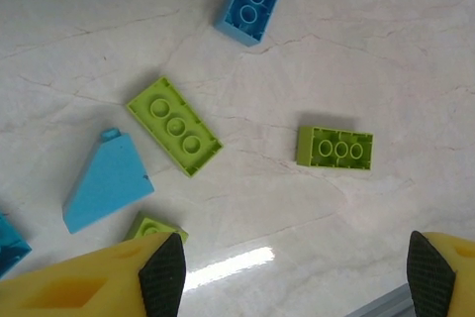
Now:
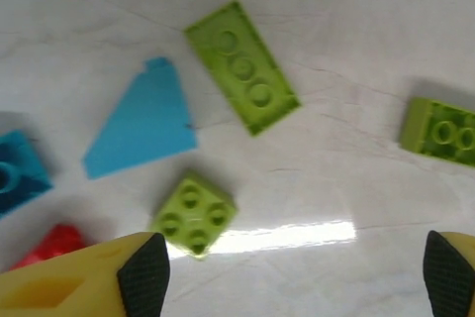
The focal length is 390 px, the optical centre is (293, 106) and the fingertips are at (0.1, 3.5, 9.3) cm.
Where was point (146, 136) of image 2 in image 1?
[114, 189]
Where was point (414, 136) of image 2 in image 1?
[305, 154]
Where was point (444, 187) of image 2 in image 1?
[333, 187]
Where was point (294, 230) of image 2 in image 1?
[230, 242]
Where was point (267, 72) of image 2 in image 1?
[194, 126]
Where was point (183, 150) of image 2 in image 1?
[144, 195]
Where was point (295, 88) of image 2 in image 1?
[215, 134]
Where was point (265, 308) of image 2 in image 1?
[217, 311]
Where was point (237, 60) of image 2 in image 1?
[170, 121]
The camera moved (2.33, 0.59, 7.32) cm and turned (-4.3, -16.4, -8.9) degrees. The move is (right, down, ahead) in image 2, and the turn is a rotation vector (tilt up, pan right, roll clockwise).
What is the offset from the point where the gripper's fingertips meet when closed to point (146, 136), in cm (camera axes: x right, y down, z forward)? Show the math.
Match in image 1: (114, 189)
Lens distortion: small
Corrected for the turn = (114, 189) rotated by (4.3, 16.4, 8.9) degrees = (230, 135)
Disparity in x = 230 - 146 = 84 px
Pixels from centre = 230 - 293 = -63 px
Depth = (focal length * move right - pixels from centre * move ahead) / disparity = (390 * 2.33 - (-63) * 7.32) / 84 = (908.7 - (-461.16)) / 84 = 1369.86 / 84 = 16.3 cm
Right of the camera = (x - centre x) * depth / focal length = (146 - 293) * 16.3 / 390 = -6.1 cm
Down from the camera = (y - centre y) * depth / focal length = (136 - 106) * 16.3 / 390 = 1.3 cm
Offset = (right, down, depth) - fingertips = (-6.1, 1.3, 16.3) - (0.1, 3.5, 9.3) = (-6.2, -2.2, 7.0) cm
Between the fingers? no
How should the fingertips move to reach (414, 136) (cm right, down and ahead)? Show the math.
Match in image 1: (305, 154)
Lens distortion: small
Corrected for the turn = (305, 154) rotated by (4.3, 16.4, 8.9) degrees = (414, 136)
Disparity in x = 414 - 414 = 0 px, too small to triangulate
Depth by eye: about 21.7 cm
Right of the camera = (x - centre x) * depth / focal length = (414 - 293) * 21.7 / 390 = 6.7 cm
Down from the camera = (y - centre y) * depth / focal length = (136 - 106) * 21.7 / 390 = 1.7 cm
Offset = (right, down, depth) - fingertips = (6.7, 1.7, 21.7) - (0.1, 3.5, 9.3) = (6.6, -1.8, 12.4) cm
Between the fingers? no
